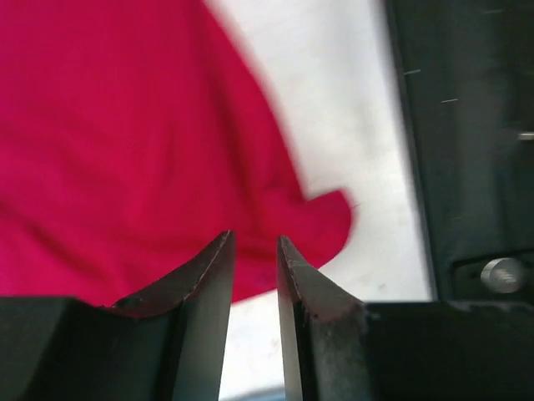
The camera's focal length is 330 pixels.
Prompt: How far forward until the jaws are level with the red cloth located at (142, 145)?
[A] 58 mm [B] 163 mm [C] 116 mm [D] 82 mm
Response: C

Prompt: In the left-right direction, how far is the red cloth located at (142, 145) from the fingers?
[A] left by 94 mm [B] right by 94 mm
Response: A

